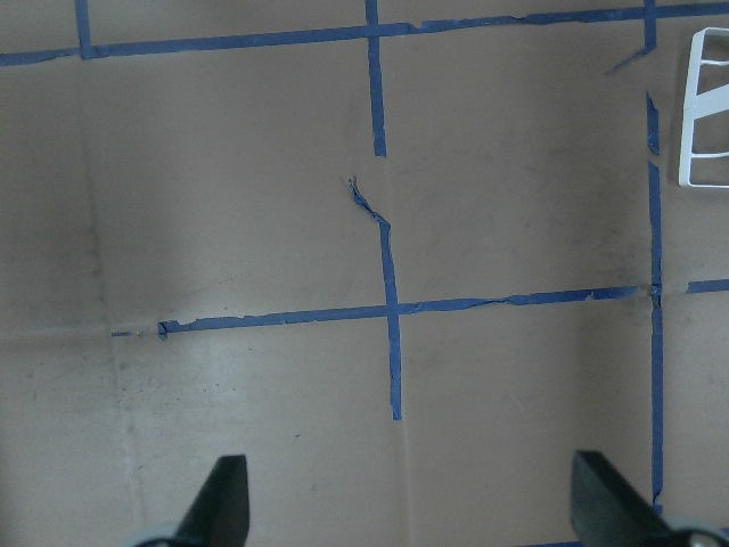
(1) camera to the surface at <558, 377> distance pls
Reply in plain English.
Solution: Estimated at 478 mm.
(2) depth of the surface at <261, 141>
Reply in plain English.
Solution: 451 mm.
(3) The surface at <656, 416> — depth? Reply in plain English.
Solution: 484 mm.
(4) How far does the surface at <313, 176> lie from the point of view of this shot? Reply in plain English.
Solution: Estimated at 455 mm.
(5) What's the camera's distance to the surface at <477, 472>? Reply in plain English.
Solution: It's about 487 mm away.
